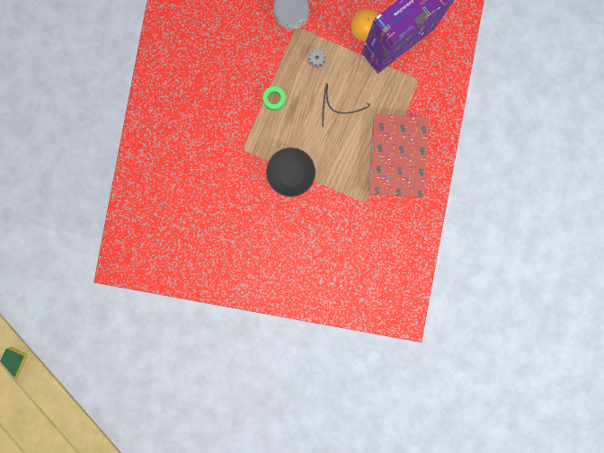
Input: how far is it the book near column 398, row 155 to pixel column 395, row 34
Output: Roughly 0.29 m.
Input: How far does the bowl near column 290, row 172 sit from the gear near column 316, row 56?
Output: Just about 0.29 m.
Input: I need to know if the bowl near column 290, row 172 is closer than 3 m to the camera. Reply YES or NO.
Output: YES
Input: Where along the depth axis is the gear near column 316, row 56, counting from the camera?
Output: 1.30 m from the camera.
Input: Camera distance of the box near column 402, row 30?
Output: I'd estimate 1.10 m.
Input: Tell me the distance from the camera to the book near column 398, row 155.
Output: Estimated at 1.28 m.
